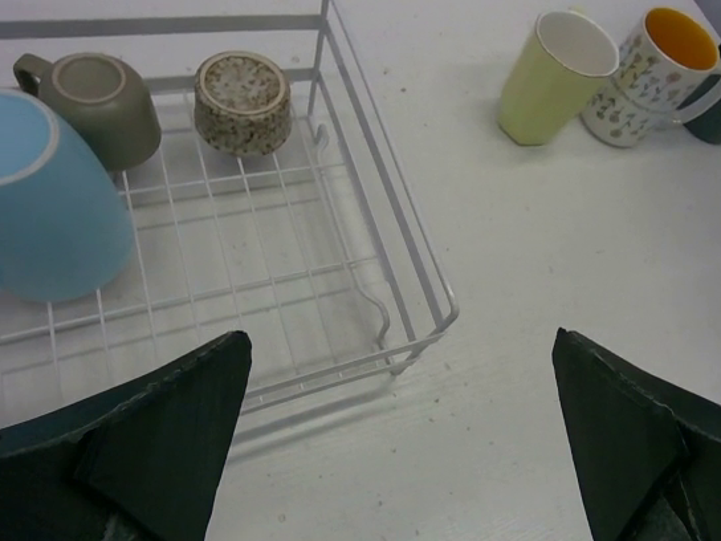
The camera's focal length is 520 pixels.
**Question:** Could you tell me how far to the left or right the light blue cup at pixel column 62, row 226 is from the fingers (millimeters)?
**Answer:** left 176

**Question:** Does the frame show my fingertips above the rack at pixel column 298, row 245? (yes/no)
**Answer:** no

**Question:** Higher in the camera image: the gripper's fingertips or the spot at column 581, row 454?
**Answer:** the gripper's fingertips

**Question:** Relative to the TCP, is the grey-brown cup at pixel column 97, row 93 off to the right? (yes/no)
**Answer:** no

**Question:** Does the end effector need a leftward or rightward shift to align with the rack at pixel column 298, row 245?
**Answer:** left

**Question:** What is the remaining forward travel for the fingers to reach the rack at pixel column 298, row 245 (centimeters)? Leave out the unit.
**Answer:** 22

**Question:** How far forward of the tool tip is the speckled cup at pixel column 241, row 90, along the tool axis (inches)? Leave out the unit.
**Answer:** 10

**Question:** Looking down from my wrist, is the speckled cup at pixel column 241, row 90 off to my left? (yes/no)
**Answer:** yes

